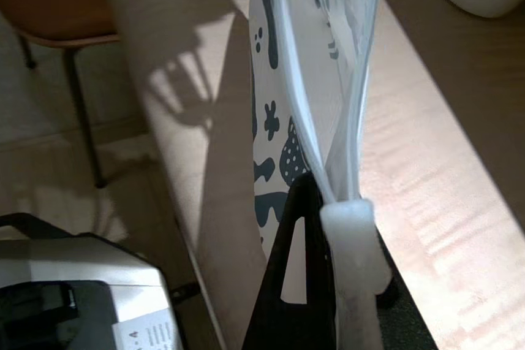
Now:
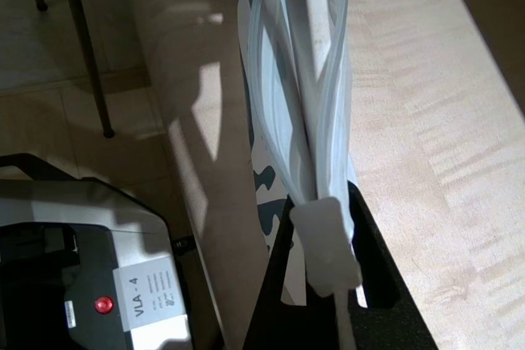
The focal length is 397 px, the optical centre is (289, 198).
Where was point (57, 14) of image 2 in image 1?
[47, 71]
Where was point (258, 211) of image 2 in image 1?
hidden
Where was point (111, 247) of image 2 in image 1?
[110, 302]
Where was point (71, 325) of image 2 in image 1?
out of view
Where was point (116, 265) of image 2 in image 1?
[115, 320]
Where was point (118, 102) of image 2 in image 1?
[109, 152]
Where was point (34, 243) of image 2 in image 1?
[32, 302]
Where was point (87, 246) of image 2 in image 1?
[86, 303]
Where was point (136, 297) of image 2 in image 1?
out of view
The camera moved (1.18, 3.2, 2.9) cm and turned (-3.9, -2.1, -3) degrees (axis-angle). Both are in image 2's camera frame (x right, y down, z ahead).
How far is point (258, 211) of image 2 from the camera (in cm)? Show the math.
In image 1: hidden, so can't triangulate
Depth by eye ~ 20.5 cm
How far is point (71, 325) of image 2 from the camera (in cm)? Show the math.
In image 1: out of view, so can't triangulate
Depth by eye ~ 61.9 cm
